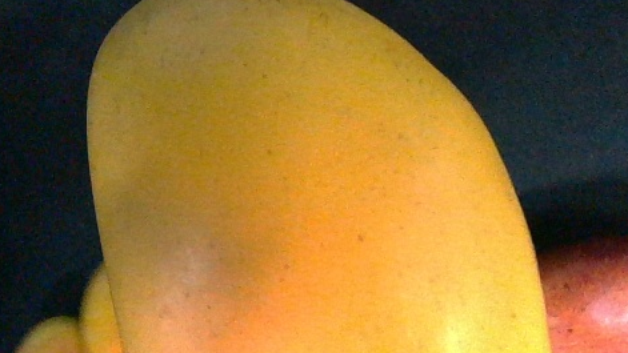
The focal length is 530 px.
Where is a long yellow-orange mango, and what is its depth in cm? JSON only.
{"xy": [315, 277], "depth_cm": 6.2}
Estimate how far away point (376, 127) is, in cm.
6.6
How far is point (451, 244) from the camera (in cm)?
6.4
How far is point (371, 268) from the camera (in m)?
0.062
